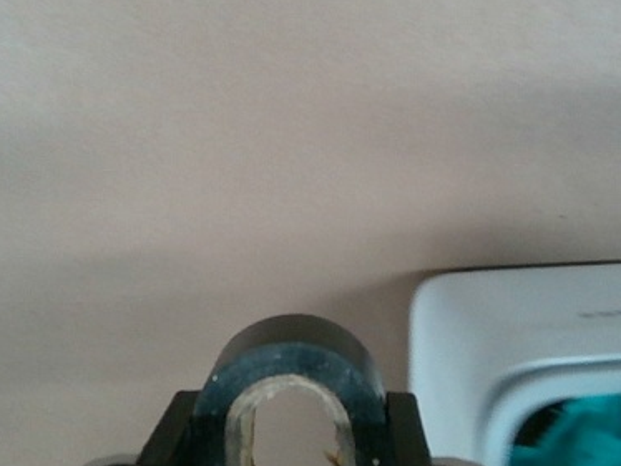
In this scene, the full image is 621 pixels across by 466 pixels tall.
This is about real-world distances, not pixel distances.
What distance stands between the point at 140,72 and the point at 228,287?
0.333ft

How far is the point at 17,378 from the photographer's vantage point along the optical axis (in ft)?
0.984

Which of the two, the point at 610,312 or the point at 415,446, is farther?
the point at 610,312

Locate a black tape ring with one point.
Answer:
(293, 446)

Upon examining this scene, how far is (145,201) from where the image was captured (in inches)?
11.18

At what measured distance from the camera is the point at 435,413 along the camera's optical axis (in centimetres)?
24.1

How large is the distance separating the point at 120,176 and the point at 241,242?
2.35 inches

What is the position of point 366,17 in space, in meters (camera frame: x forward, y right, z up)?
(0.271, 0.024, 0.092)

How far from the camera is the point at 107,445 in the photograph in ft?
1.017

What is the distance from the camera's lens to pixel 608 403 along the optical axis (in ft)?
0.654

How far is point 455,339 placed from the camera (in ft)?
0.747

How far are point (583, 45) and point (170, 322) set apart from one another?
224 millimetres

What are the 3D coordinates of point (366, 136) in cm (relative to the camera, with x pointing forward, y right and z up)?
(28.3, 2.5, 4.3)

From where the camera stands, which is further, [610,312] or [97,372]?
[97,372]

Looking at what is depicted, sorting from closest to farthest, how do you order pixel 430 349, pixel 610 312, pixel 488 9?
pixel 610 312 → pixel 430 349 → pixel 488 9

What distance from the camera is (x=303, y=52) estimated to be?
0.895ft

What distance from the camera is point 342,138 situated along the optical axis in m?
0.282

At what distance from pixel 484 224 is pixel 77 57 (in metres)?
0.192
